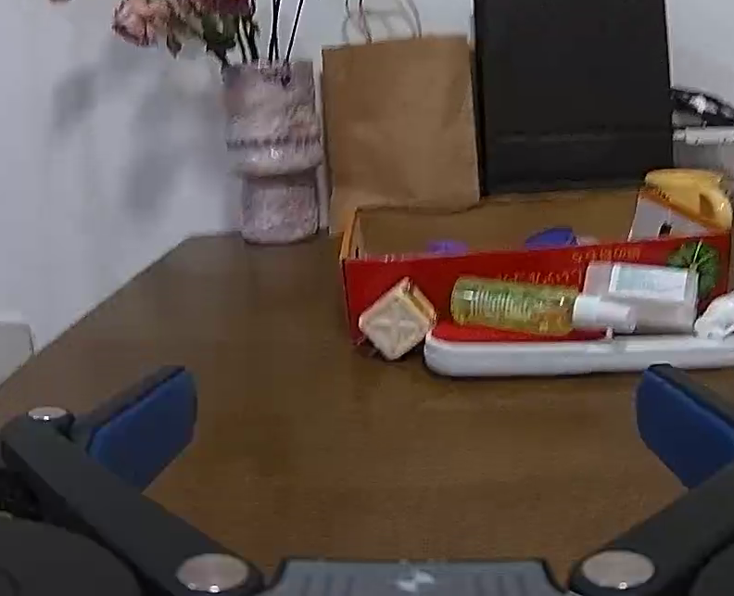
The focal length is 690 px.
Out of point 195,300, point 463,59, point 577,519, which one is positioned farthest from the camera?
point 463,59

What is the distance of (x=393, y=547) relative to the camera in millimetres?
312

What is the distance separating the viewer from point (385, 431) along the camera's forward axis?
421 mm

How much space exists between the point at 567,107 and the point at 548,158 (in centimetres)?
7.0

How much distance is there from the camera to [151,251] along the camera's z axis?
3.481 feet

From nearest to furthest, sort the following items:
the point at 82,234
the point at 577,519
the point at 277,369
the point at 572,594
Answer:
the point at 572,594
the point at 577,519
the point at 277,369
the point at 82,234

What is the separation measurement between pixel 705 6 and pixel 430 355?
0.761m

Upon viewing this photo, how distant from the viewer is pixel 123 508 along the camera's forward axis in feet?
0.249

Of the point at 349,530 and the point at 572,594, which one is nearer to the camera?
the point at 572,594

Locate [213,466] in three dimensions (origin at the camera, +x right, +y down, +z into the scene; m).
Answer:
(-0.090, 0.100, 0.392)

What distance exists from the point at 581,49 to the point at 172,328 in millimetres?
598

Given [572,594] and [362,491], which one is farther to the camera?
[362,491]

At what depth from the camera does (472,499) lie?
13.56 inches

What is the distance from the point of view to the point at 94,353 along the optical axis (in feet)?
1.849

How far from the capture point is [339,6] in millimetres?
918

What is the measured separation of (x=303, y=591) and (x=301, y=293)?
635mm

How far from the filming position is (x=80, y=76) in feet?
3.223

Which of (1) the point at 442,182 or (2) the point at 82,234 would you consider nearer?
(1) the point at 442,182

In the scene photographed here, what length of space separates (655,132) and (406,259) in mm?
489

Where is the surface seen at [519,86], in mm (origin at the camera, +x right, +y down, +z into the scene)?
(193, -266, 834)

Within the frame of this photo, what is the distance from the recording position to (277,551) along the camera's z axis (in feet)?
1.032

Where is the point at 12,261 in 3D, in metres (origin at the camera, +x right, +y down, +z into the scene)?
(-0.615, -0.045, 1.089)

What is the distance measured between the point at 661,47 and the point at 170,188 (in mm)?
738
